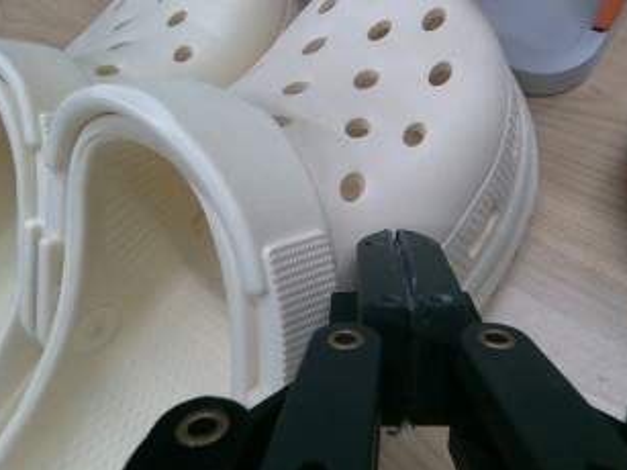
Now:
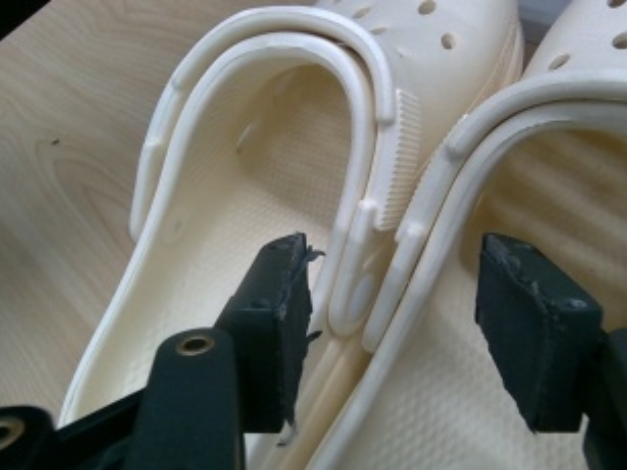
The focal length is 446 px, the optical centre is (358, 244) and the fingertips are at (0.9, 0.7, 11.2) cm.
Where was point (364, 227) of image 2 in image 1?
[29, 241]
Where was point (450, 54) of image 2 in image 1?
[180, 67]
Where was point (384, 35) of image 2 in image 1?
[121, 50]
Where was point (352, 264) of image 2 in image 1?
[29, 278]
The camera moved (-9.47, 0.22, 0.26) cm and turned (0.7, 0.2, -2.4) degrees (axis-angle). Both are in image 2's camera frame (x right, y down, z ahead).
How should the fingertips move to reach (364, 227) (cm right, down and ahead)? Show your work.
Match in image 1: (29, 241)
Lens distortion: small
Without the rotation = (29, 241) rotated by (-0.7, -0.2, 2.4) degrees = (27, 233)
Disparity in x = 27 − 364 = -337 px
Pixels from centre = 27 − 358 = -331 px
Depth = (focal length × move right − pixels from centre × move ahead) / disparity = (446 × (-9.47) − (-331) × 0.26) / (-337) = (-4223.62 − (-86.06)) / (-337) = -4137.56 / (-337) = 12.3 cm
Right of the camera = (x − centre x) × depth / focal length = (364 − 358) × 12.3 / 446 = 0.2 cm
Down from the camera = (y − centre y) × depth / focal length = (227 − 244) × 12.3 / 446 = -0.5 cm
From the fingertips = (right, down, depth) − fingertips = (0.2, -0.5, 12.3) − (0.9, 0.7, 11.2) = (-0.7, -1.2, 1.1) cm
Is that point where the fingertips would close? maybe
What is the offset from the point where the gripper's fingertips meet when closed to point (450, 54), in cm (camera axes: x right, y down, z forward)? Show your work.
Match in image 1: (180, 67)
Lens distortion: small
Without the rotation = (180, 67) rotated by (-0.7, -0.2, 2.4) degrees = (186, 66)
Disparity in x = 186 − 450 = -264 px
Pixels from centre = 186 − 358 = -172 px
Depth = (focal length × move right − pixels from centre × move ahead) / disparity = (446 × (-9.47) − (-172) × 0.26) / (-264) = (-4223.62 − (-44.72)) / (-264) = -4178.9 / (-264) = 15.8 cm
Right of the camera = (x − centre x) × depth / focal length = (450 − 358) × 15.8 / 446 = 3.3 cm
Down from the camera = (y − centre y) × depth / focal length = (54 − 244) × 15.8 / 446 = -6.7 cm
From the fingertips = (right, down, depth) − fingertips = (3.3, -6.7, 15.8) − (0.9, 0.7, 11.2) = (2.4, -7.4, 4.6) cm
Is that point where the fingertips would close? no
